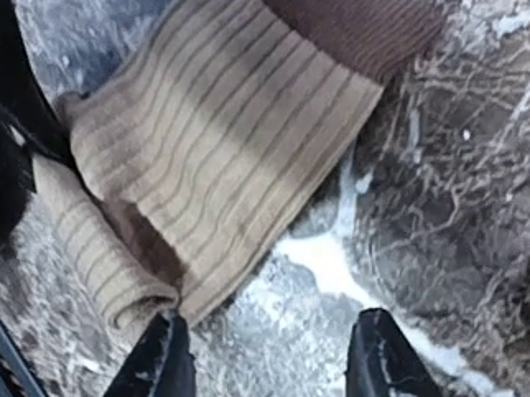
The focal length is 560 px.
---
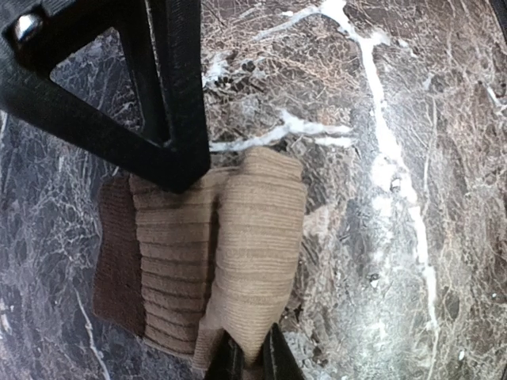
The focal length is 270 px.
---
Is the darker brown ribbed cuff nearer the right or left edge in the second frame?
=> left
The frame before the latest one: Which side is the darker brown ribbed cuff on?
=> right
